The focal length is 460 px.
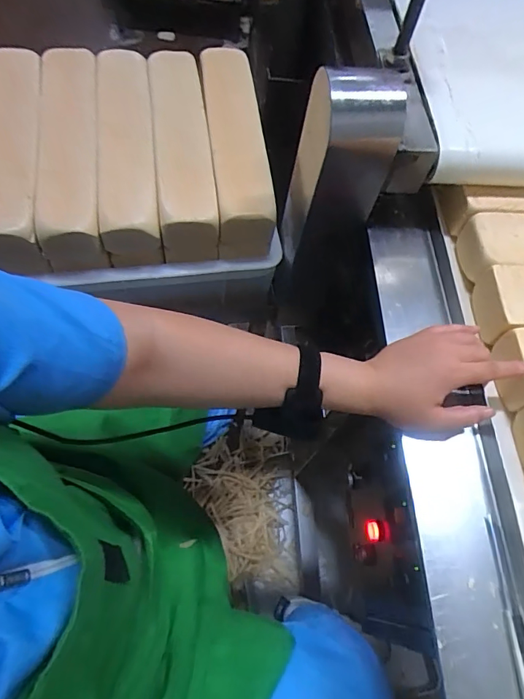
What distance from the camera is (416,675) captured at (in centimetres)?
100.0

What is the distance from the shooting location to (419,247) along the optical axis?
52.5cm

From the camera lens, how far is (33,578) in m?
0.25

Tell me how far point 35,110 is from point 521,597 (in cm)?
72.7

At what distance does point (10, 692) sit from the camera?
208mm

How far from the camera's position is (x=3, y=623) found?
22.6cm

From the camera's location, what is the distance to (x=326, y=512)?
112.9cm

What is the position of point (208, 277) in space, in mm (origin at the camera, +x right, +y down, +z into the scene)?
(-72, -98, 623)

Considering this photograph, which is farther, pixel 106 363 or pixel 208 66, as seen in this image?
pixel 208 66

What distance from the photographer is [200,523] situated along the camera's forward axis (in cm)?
65.2

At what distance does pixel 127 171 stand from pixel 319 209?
242 mm

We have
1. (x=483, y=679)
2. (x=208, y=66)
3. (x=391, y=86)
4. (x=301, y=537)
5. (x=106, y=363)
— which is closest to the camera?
(x=106, y=363)

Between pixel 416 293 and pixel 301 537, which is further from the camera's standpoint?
pixel 301 537

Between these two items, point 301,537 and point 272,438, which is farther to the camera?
point 272,438

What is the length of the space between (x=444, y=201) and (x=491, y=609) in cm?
42.2

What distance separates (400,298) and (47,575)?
43.2 centimetres

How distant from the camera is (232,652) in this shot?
1.570ft

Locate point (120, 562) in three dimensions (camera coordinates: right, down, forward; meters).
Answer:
(-0.124, 0.187, 0.402)

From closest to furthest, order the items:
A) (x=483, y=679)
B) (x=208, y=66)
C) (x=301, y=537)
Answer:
(x=483, y=679) < (x=208, y=66) < (x=301, y=537)

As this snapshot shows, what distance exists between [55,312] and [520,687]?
44.8 cm

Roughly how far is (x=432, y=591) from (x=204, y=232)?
445 mm

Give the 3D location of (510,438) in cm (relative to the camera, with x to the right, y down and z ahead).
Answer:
(24.7, 8.9, 45.5)

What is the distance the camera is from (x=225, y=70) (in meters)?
0.63
